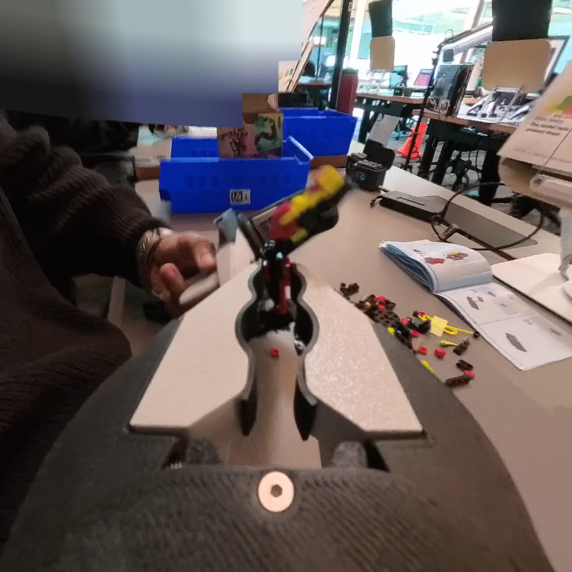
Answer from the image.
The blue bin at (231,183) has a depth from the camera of 56.0 cm.
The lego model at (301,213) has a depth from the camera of 13.5 cm.
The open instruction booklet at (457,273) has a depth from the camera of 41.2 cm.
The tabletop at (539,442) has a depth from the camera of 24.4 cm.
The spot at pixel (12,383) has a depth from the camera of 17.3 cm.
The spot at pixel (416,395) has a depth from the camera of 7.1 cm.
